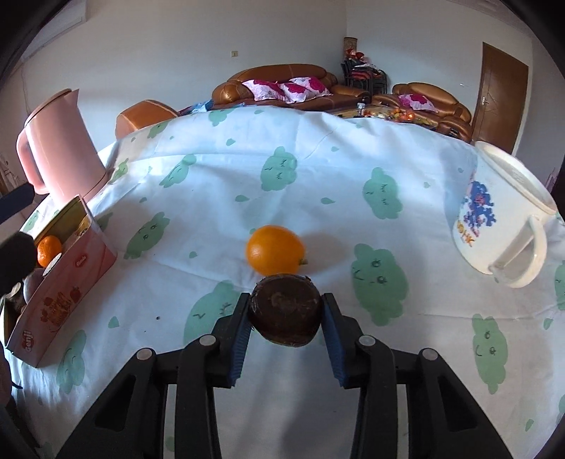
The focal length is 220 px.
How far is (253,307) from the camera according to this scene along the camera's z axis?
0.343 ft

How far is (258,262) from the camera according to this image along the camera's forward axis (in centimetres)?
14.1

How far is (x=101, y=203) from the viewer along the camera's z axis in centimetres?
25.0

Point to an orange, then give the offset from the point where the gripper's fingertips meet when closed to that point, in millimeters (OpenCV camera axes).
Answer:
(274,250), offset (-8, -32, 7)

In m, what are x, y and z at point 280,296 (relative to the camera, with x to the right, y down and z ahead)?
(-0.002, 0.027, 0.106)

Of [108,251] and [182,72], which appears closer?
[108,251]

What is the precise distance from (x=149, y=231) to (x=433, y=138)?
0.35 m

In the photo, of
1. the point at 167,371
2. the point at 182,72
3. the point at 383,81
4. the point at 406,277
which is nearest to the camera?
the point at 167,371

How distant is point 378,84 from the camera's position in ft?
8.85

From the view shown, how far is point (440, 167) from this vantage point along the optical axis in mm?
195

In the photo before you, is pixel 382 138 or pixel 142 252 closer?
pixel 142 252

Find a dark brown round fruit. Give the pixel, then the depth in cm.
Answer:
[286, 311], 10.2 cm

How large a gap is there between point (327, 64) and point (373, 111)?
7.594ft

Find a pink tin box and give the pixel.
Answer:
(67, 279)

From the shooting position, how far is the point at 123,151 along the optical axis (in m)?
0.32

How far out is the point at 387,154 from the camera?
0.21 meters

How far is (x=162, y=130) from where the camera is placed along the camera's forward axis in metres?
0.30

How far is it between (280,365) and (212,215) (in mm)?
150

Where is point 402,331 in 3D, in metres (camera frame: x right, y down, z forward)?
(0.076, 0.057, 0.117)

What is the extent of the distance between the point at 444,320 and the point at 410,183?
0.15m

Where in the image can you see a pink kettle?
(58, 141)
